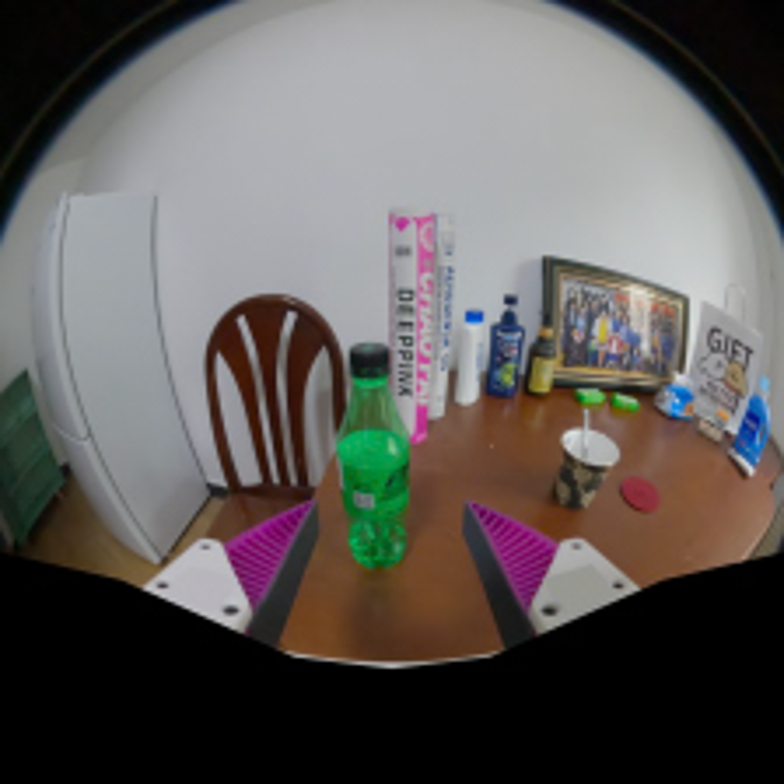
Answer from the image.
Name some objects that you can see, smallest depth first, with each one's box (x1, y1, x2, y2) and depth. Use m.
1. green plastic bottle: [336, 343, 410, 570], 0.240 m
2. patterned paper cup: [553, 427, 620, 508], 0.385 m
3. pink and white box: [388, 210, 434, 444], 0.398 m
4. white bottle: [455, 312, 483, 406], 0.620 m
5. dark blue pump bottle: [486, 294, 525, 399], 0.646 m
6. brown bottle: [525, 318, 556, 396], 0.665 m
7. framed group photo: [542, 256, 690, 392], 0.704 m
8. wooden chair: [206, 294, 346, 539], 0.743 m

